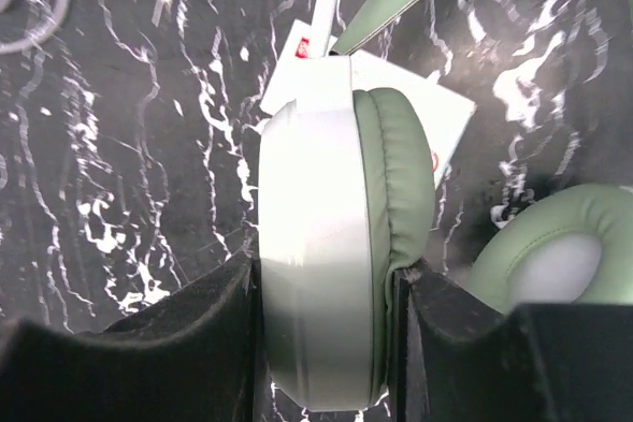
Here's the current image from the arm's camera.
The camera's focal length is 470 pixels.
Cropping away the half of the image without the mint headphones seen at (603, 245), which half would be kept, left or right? right
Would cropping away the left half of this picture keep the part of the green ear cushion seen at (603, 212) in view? yes
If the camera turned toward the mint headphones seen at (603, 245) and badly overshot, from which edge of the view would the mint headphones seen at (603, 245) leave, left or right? left
